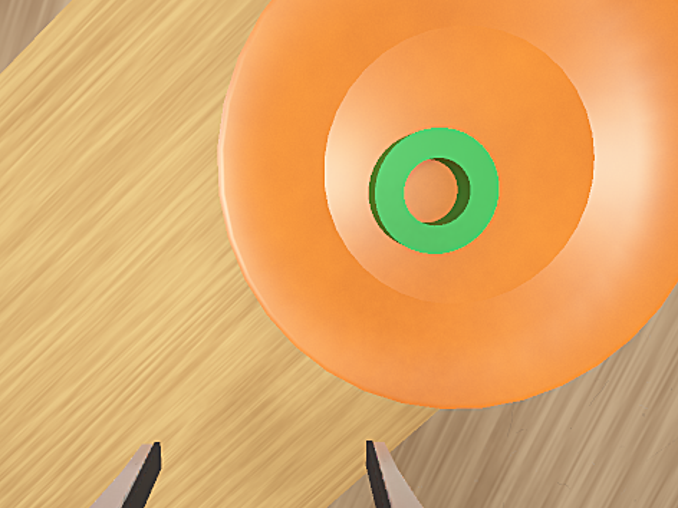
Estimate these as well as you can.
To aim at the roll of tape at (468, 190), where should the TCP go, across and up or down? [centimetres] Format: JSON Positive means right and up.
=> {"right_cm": 9, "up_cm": 7}
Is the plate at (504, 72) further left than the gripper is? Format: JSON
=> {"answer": false}
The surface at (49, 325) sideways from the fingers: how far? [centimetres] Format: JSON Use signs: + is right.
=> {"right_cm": -12}
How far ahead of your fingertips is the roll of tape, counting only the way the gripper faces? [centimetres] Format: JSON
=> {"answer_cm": 11}
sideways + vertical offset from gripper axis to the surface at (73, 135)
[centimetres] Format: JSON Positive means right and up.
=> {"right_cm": -10, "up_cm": 10}
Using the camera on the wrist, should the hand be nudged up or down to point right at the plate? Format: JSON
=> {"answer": "up"}
